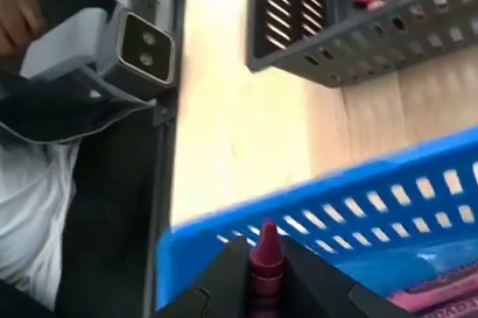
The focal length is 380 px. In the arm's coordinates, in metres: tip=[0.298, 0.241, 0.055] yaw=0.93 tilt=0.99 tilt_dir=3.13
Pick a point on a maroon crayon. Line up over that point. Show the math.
Maroon crayon: pixel (261, 292)
Going straight down, the gripper lands at: (359, 273)
Error right in the image ~ 0.009 m (measured in the arm's xy plane; from this camera angle, the point appears left of the landing spot)
Error up in the image ~ -0.013 m
Image right, in the arm's axes = (cos(yaw), sin(yaw)) = (cos(0.93), sin(0.93)) = (0.598, 0.802)
Image up, in the arm's axes = (-sin(yaw), cos(yaw)) = (-0.802, 0.598)
Move = error right * image right + error up * image up = 0.009 * (0.598, 0.802) + (-0.013) * (-0.802, 0.598) = (0.016, -0.001) m
New position = tip + move = (0.298, 0.241) + (0.016, -0.001) = (0.314, 0.240) m
Length of the move = sqrt(0.016**2 + (-0.001)**2) = 0.016 m
Lined up already (within 0.02 m)? 0.016 < 0.02, so yes
